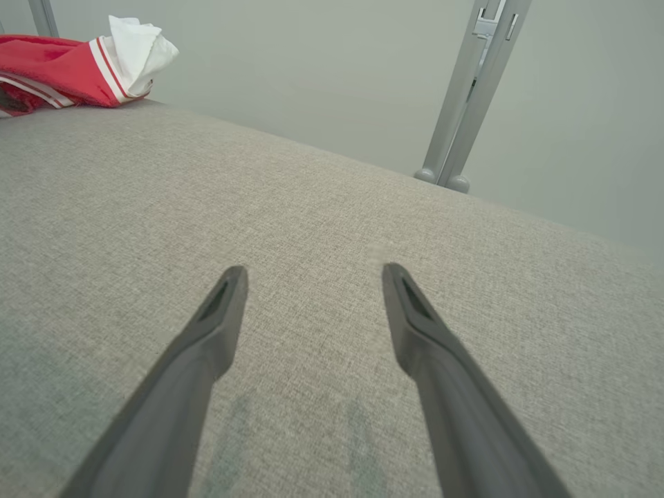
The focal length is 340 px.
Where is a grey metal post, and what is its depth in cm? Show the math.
Position in the image: (467, 90)
Edge pixels: (450, 81), (493, 96)
Size in the image = sqrt((493 - 450)^2 + (96 - 81)^2) = 46 px
Actual size ≈ 6.5 cm
Distance = focal length * actual size / size in the image = 340 * 6.5 / 46 = 48.0 cm
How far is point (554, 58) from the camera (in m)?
0.43
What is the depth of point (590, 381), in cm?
15.8
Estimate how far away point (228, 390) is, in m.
0.14
